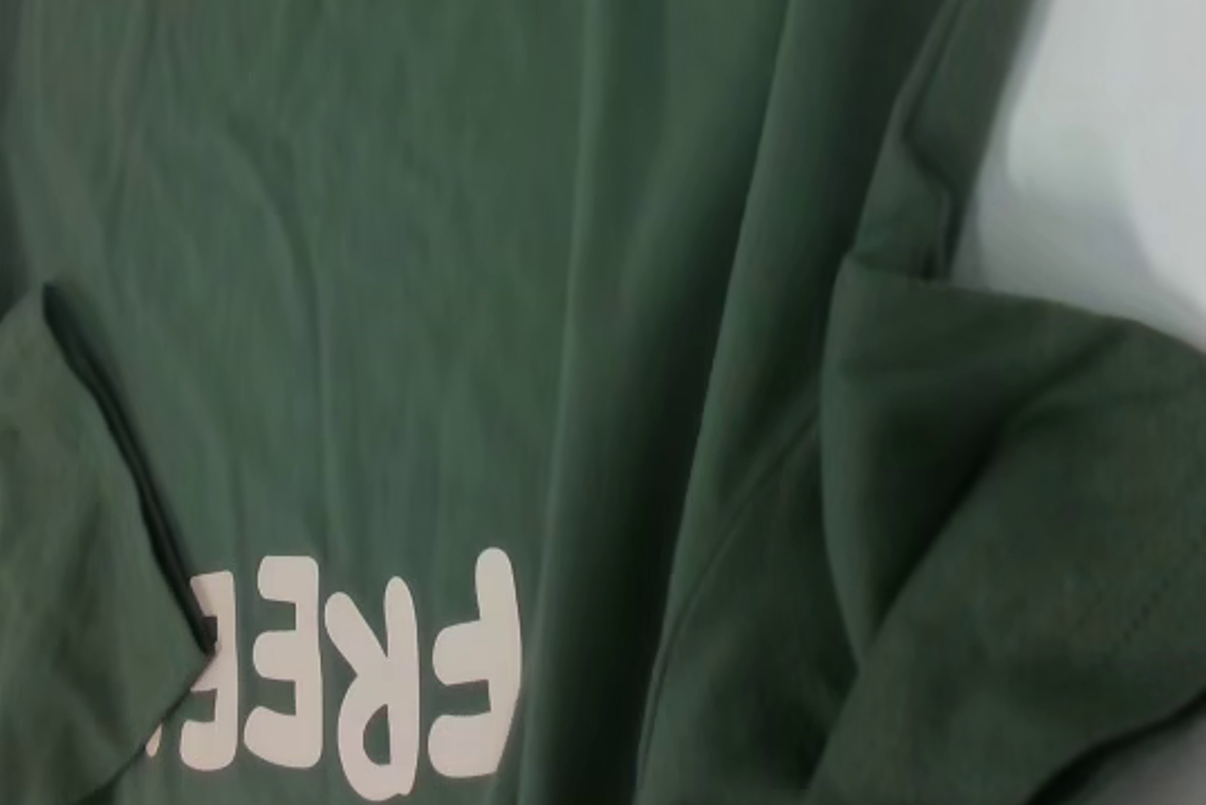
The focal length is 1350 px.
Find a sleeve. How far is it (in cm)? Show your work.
Position in the image: (77, 635)
Edge pixels: (51, 289), (76, 802)
Size in pixels = √((76 - 51)² + (802 - 289)²) = 514 px
True size ≈ 18.1 cm
Distance = focal length · true size / size in pixels = 1350 · 18.1 / 514 = 47.5 cm
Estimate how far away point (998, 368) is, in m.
0.210
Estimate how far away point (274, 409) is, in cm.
37.9
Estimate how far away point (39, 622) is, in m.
0.454
